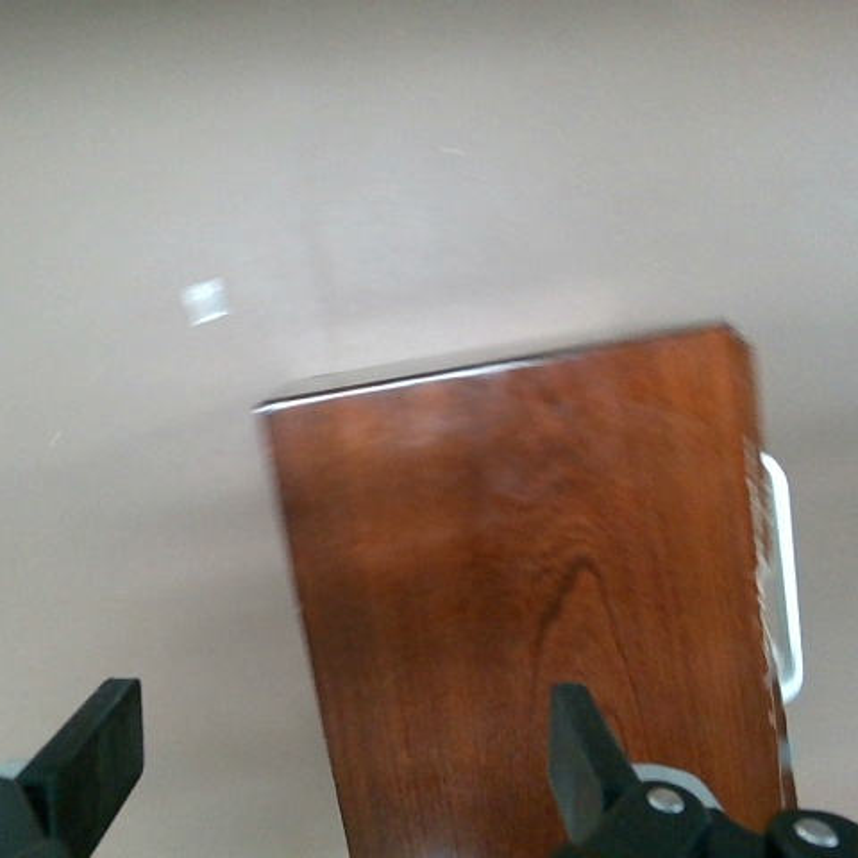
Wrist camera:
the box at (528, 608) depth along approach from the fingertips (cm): 21.2
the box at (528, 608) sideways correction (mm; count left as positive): -85
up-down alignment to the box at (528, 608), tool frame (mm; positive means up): -51
